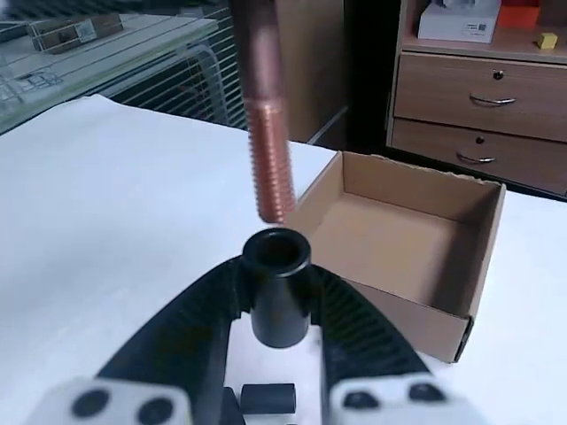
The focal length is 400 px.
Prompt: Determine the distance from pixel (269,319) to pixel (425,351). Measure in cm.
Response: It's about 19.1cm.

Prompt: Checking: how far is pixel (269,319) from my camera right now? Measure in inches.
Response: 4.9in, roughly.

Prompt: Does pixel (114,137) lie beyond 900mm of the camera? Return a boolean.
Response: false

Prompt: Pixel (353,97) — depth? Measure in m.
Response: 1.527m, roughly.

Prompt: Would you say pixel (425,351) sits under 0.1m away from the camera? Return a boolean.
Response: false

